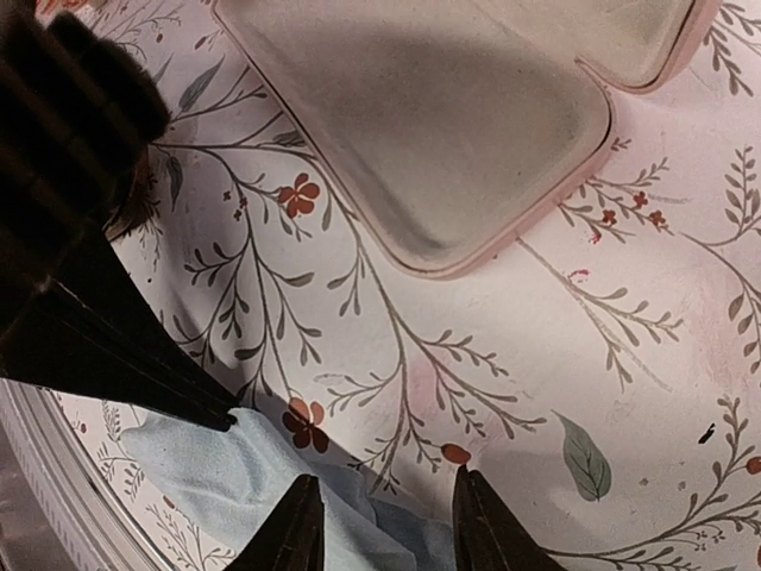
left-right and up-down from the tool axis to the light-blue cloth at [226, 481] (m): left: 0.057; down: 0.029
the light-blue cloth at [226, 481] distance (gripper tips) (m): 0.067
